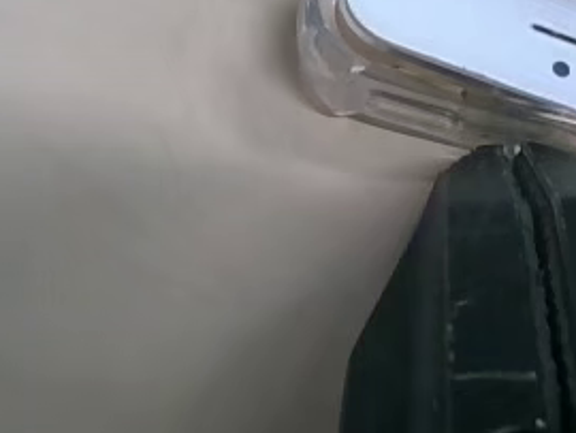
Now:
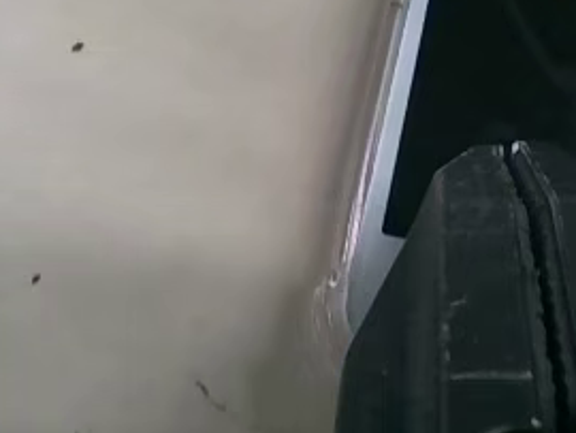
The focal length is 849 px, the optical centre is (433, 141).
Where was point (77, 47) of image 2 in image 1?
out of view
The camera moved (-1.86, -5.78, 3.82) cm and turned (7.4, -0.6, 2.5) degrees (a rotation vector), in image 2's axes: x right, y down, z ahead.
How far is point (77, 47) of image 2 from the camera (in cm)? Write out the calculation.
Match in image 1: out of view, so can't triangulate
Depth by eye ≈ 11.9 cm
